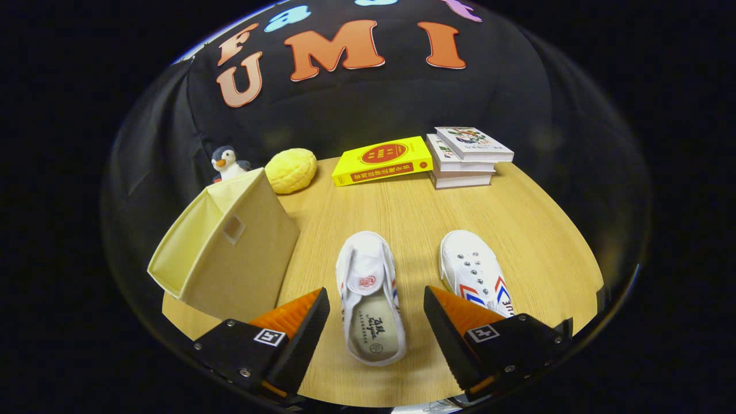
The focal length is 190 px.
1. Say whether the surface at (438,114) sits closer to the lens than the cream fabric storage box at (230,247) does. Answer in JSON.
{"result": false}
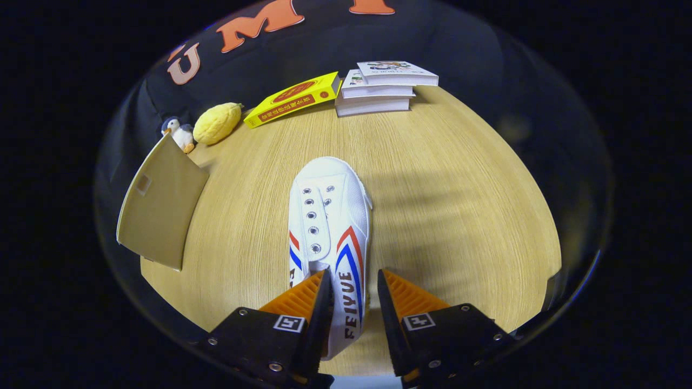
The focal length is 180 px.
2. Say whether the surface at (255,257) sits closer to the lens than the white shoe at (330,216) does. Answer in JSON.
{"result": false}
